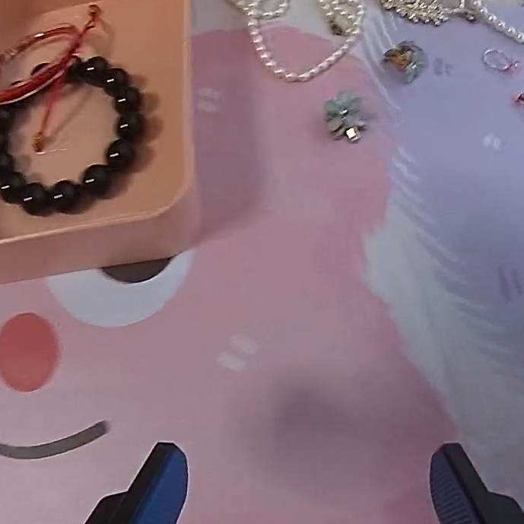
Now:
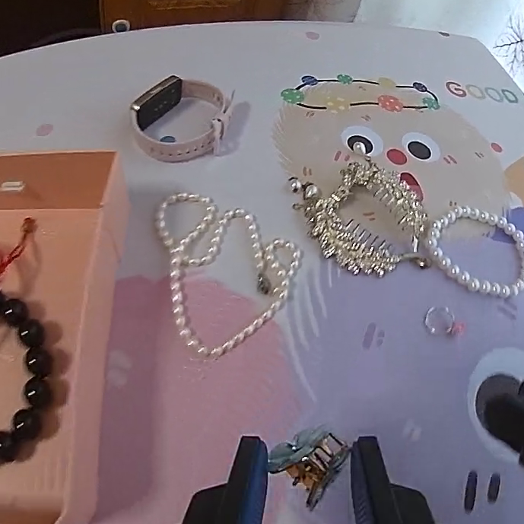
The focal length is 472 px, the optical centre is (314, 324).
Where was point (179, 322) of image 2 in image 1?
[264, 57]
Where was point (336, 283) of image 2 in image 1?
[400, 28]
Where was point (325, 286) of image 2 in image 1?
[391, 30]
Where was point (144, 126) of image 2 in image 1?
out of view
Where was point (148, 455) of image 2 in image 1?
[250, 167]
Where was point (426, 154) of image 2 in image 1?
out of view
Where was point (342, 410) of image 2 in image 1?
[428, 119]
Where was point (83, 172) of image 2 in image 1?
out of view
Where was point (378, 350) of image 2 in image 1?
[448, 77]
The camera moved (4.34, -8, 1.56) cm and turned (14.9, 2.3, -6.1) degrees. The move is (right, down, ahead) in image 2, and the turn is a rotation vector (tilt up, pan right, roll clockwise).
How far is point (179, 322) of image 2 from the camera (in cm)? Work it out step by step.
Match in image 1: (264, 57)
Lens distortion: too large to triangulate
Estimated depth: about 22.7 cm
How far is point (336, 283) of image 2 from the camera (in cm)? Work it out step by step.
Match in image 1: (400, 28)
Lens distortion: too large to triangulate
Estimated depth: about 25.7 cm
